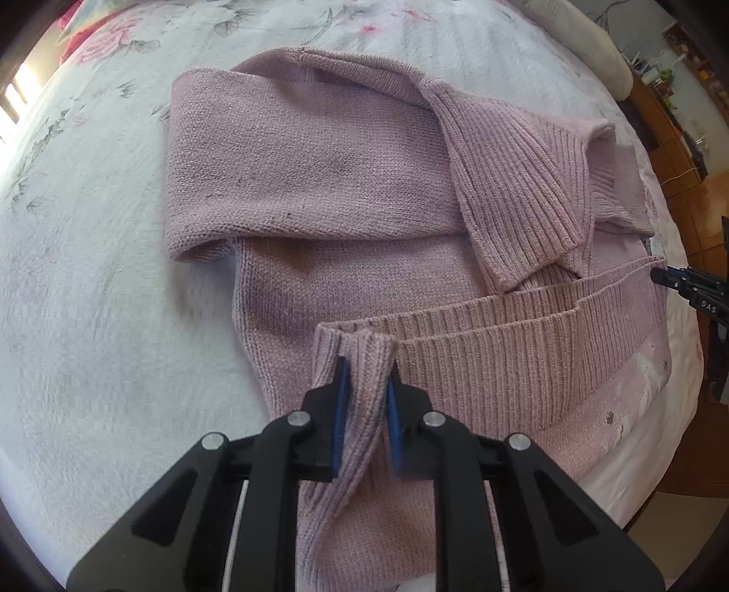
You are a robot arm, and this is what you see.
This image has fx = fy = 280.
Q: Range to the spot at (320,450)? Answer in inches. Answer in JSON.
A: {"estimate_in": 3}
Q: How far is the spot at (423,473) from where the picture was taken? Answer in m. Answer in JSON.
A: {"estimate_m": 0.06}
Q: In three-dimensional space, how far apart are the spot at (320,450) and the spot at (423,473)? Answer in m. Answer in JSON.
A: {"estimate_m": 0.03}
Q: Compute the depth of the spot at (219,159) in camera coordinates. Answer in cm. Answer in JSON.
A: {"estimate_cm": 12}
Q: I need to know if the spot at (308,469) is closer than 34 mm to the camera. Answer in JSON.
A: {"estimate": false}
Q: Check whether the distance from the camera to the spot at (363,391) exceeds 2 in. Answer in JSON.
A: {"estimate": true}
